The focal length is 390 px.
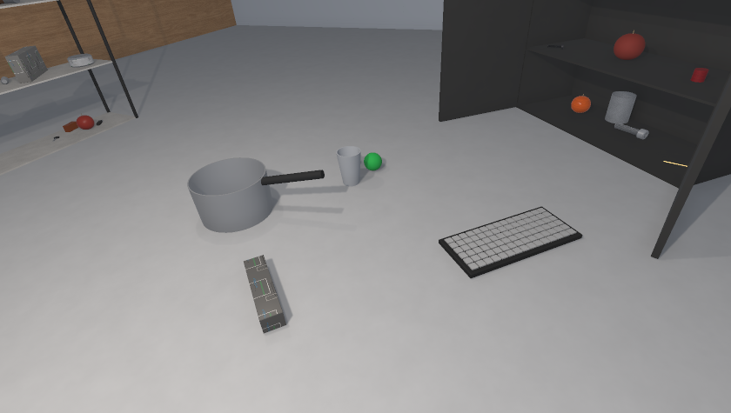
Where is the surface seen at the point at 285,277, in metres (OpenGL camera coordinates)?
(-0.175, -0.157, -0.859)

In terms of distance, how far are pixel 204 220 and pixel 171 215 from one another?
15.2 cm

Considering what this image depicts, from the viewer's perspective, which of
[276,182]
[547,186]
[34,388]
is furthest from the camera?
[547,186]

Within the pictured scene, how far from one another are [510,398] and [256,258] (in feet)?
1.840

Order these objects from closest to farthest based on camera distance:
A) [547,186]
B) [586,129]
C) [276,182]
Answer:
[276,182], [547,186], [586,129]

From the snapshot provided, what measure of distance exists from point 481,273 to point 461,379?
250 mm

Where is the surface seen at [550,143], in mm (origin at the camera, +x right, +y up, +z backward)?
(618, 209, -1304)

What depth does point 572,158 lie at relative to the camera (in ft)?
3.978

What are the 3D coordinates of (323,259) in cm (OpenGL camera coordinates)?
(-9.7, -12.2, -90.0)

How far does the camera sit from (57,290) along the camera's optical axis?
0.871 metres

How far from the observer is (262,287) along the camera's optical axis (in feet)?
2.581

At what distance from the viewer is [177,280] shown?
0.874 metres

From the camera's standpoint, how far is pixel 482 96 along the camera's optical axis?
1508 mm

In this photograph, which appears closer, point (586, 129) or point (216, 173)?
point (216, 173)

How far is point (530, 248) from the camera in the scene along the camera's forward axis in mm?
863

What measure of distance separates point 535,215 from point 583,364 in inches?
15.89

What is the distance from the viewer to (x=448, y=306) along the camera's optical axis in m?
0.763

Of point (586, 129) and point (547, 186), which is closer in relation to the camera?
point (547, 186)

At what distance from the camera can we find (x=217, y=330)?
0.751 metres

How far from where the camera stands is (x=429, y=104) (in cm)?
167.6

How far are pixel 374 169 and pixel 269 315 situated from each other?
612mm

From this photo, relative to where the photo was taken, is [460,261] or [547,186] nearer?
[460,261]

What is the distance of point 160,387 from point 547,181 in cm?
104.8
